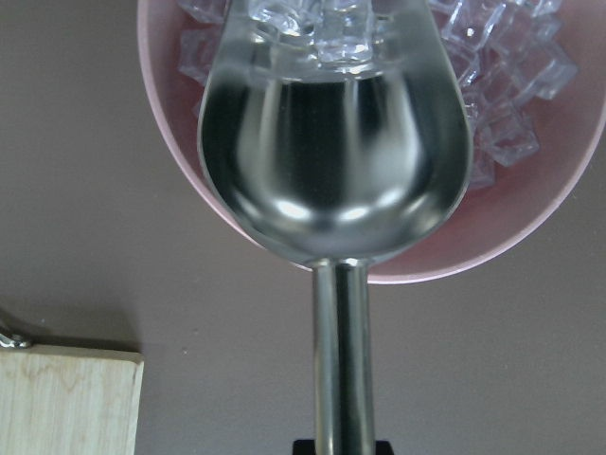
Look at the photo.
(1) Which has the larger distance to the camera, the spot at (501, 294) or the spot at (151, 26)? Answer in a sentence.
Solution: Measured from the camera, the farther of the spot at (501, 294) and the spot at (151, 26) is the spot at (501, 294).
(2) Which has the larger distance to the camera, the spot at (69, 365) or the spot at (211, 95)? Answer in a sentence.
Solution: Measured from the camera, the farther of the spot at (69, 365) and the spot at (211, 95) is the spot at (69, 365).
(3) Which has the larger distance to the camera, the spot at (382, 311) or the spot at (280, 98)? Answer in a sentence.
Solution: Measured from the camera, the farther of the spot at (382, 311) and the spot at (280, 98) is the spot at (382, 311).
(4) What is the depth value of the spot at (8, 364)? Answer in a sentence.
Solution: The spot at (8, 364) lies at roughly 0.233 m from the camera.
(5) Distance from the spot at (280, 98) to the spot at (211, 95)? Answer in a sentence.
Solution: The spot at (211, 95) and the spot at (280, 98) sit about 0.024 m from each other.
